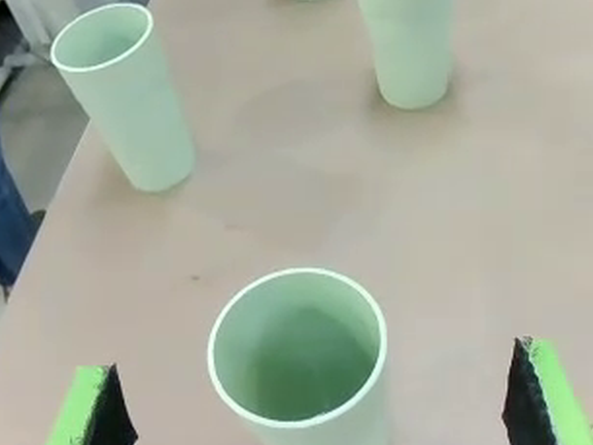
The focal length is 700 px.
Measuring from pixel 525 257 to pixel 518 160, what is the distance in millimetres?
103

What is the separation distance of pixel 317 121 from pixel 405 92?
8.9cm

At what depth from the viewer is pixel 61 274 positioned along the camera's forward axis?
60.8 cm

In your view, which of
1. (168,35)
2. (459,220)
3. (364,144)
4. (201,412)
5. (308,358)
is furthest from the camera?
(168,35)

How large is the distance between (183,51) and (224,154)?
0.613 feet

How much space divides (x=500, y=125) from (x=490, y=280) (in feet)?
0.555

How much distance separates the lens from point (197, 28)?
807mm

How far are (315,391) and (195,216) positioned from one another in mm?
228

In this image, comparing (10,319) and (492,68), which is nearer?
(10,319)

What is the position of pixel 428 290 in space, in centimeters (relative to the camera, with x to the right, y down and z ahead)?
(10.1, 5.2, 52.9)

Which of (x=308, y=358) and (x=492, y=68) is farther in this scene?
(x=492, y=68)

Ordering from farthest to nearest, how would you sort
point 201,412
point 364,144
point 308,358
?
1. point 364,144
2. point 201,412
3. point 308,358

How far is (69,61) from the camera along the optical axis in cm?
55.8

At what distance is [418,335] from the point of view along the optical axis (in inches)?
19.99

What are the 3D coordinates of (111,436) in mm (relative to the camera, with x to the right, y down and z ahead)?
(-35, 41, 127)

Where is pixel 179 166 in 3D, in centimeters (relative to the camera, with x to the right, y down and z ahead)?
(-10.8, -5.2, 64.2)

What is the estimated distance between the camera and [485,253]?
541mm

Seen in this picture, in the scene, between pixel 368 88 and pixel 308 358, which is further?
pixel 368 88

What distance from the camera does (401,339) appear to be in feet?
1.664

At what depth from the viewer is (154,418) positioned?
0.503 metres

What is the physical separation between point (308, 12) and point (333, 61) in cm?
10.0

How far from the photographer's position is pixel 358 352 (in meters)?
0.404

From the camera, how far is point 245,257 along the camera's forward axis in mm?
582
